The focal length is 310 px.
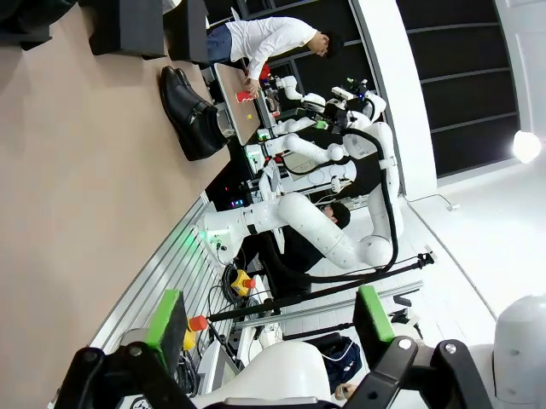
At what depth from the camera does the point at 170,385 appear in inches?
2.95

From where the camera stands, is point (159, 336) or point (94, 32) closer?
point (159, 336)

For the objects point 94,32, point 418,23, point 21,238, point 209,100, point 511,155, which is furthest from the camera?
point 511,155

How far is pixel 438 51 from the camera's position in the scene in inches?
124.84

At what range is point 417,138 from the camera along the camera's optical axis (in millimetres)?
3548

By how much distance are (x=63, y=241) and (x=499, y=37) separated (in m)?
4.828

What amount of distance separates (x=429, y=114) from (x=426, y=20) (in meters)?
1.258

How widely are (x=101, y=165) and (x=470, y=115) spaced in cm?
431.0

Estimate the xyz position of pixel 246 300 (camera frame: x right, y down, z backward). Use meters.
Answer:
(-0.108, 0.374, -1.228)

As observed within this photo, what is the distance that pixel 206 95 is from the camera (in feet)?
3.600

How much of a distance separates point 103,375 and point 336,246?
36.41 inches

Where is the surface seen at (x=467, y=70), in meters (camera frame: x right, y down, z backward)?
(2.538, -1.813, -3.183)

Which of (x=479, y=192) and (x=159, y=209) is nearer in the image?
(x=159, y=209)

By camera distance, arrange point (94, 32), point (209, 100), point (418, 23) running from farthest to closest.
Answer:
point (418, 23)
point (209, 100)
point (94, 32)

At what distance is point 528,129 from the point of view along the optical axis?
3103 millimetres

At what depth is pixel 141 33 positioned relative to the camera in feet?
1.703

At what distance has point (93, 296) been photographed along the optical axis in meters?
0.360

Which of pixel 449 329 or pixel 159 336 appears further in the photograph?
pixel 449 329

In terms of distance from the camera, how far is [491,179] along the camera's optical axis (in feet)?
11.069

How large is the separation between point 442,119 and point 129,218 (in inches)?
159.77

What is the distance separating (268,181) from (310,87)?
2.070 metres

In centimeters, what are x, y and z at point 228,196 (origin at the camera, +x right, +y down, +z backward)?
(-31.2, -9.0, -216.8)

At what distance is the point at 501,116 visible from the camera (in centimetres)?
330.2
